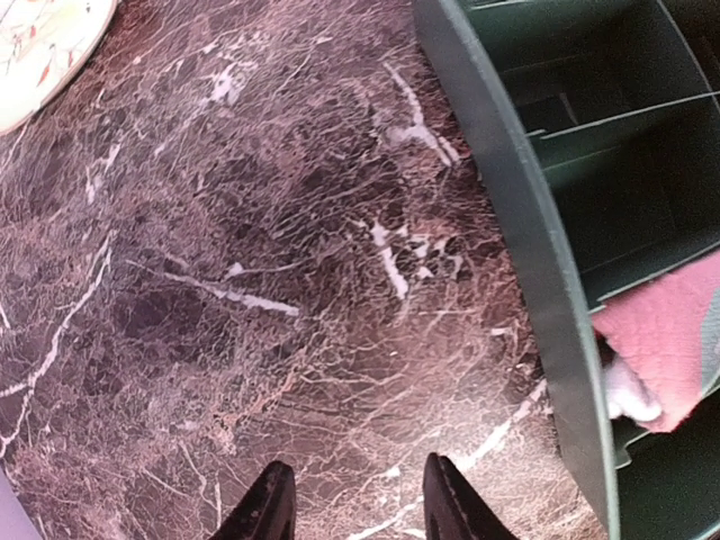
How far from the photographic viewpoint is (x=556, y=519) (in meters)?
0.176

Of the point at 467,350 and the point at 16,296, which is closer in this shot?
the point at 467,350

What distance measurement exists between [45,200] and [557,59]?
36.1 cm

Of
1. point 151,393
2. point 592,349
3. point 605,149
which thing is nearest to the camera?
point 592,349

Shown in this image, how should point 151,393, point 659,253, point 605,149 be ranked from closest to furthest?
point 659,253 < point 605,149 < point 151,393

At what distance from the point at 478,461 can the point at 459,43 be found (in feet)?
0.645

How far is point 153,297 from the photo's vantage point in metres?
0.211

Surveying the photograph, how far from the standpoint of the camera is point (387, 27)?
19.4 centimetres

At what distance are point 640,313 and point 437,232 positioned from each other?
10.6 centimetres

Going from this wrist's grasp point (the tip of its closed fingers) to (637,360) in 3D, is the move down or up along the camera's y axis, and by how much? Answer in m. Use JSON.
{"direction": "up", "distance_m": 0.025}

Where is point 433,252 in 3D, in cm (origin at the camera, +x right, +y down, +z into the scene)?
(4.2, -0.9, 19.0)

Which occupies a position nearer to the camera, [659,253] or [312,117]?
[659,253]

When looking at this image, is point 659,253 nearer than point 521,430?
Yes

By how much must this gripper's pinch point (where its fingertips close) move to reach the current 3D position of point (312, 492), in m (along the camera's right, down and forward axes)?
(-0.024, 0.072, 0.104)

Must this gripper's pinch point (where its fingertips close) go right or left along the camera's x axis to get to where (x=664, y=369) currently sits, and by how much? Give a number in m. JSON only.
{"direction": "right", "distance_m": 0.099}

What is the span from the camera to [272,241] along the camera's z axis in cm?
20.1

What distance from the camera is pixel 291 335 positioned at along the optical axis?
0.199m

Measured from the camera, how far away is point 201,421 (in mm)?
205

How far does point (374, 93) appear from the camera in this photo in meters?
0.195

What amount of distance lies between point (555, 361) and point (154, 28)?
0.321 metres

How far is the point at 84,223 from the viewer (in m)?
0.220

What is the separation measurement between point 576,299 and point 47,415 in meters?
0.348

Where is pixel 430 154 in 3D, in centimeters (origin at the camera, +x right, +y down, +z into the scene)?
(4.1, -6.0, 19.0)

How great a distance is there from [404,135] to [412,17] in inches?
3.13

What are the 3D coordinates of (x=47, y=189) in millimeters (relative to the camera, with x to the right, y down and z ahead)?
(-230, -62, 227)

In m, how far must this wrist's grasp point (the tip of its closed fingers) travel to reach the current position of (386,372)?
0.101

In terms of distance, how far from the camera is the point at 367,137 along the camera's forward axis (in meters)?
0.195
